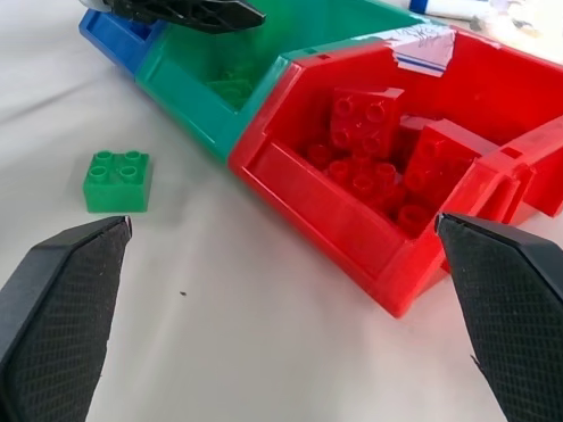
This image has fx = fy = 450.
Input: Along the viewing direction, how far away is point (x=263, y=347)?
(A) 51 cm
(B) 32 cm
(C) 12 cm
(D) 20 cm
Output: D
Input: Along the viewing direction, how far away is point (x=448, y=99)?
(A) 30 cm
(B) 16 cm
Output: A
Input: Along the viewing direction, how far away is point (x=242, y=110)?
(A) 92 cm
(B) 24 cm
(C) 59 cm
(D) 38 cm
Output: B
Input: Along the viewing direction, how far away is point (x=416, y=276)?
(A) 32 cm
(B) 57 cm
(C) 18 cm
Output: C
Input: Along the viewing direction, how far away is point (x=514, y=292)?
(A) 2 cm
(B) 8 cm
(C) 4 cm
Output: B
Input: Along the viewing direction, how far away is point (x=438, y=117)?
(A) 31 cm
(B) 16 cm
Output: A
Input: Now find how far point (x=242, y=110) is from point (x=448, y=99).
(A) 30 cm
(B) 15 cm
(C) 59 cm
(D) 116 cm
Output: B
